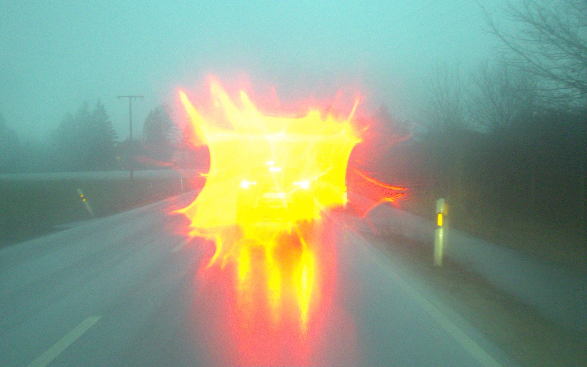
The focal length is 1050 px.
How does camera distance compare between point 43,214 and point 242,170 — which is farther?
point 43,214

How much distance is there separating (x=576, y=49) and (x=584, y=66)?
2.57 meters

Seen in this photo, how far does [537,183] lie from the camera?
103ft

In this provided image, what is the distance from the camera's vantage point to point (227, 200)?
2247 centimetres

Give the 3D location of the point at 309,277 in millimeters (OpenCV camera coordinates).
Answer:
(383, 2069, 22368)

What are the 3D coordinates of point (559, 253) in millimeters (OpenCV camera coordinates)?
(5346, 1458, 20945)

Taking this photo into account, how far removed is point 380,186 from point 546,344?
2718 cm

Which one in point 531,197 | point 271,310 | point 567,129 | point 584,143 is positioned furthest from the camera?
point 531,197

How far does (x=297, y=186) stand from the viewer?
22.5 meters

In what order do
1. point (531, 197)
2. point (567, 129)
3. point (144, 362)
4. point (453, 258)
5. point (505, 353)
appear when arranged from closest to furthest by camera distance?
point (144, 362) → point (505, 353) → point (453, 258) → point (567, 129) → point (531, 197)

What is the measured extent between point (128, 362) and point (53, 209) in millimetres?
26709

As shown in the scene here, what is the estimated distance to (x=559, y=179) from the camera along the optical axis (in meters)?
29.9

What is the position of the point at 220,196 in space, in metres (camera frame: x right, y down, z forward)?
(-1.53, 0.36, 22.51)

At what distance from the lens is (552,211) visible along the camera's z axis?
1174 inches

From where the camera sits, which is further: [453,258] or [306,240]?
[306,240]

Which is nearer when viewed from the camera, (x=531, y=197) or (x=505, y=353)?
(x=505, y=353)

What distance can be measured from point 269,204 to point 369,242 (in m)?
2.60

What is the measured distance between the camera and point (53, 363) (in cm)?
803

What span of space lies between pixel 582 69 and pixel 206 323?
70.6ft

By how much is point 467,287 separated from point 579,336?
4.06 m

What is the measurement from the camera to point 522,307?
12.8 metres

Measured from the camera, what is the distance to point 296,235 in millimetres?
22479

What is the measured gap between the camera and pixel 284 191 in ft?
73.7
